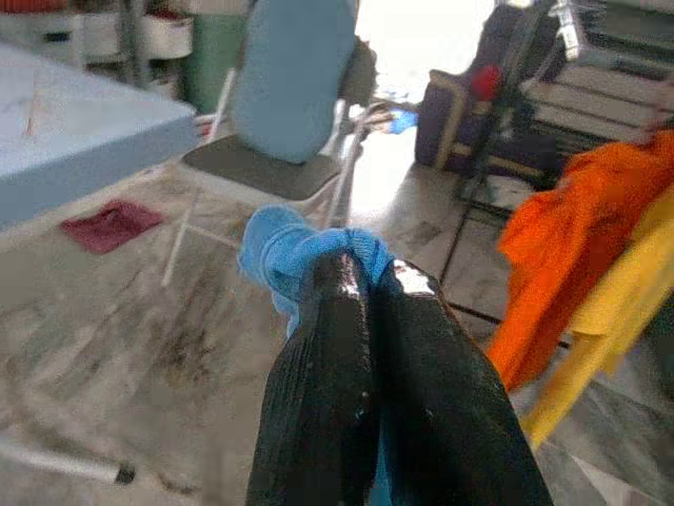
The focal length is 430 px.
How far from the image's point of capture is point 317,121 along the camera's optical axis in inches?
41.54

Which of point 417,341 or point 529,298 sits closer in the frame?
point 417,341

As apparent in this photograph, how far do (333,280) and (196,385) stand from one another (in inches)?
39.25

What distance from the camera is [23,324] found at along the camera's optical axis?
100.7 centimetres

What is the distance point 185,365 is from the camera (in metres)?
1.007

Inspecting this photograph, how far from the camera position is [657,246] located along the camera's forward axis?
605 millimetres

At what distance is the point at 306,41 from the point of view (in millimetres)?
1017

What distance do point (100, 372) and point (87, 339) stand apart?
103 mm

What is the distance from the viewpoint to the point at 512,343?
2.647 feet

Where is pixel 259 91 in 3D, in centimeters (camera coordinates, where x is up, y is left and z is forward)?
(40.4, 20.2, 106.7)

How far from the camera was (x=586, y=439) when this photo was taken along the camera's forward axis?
1047 millimetres

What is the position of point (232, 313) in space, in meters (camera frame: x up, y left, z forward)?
(-0.164, 0.292, 1.159)

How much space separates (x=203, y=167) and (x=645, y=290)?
89.4 cm

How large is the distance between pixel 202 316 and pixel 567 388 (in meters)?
0.853

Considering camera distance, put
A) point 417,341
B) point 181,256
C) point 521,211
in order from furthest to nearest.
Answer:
point 181,256
point 521,211
point 417,341

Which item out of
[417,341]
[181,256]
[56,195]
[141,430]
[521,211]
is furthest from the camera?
[181,256]

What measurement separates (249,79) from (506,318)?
822 mm

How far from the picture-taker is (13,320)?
1.010 metres

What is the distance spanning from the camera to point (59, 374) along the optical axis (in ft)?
3.051

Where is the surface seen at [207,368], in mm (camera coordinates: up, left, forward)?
(-273, 313, 1013)

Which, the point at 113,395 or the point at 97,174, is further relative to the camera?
the point at 113,395

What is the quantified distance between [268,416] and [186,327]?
3.632 feet
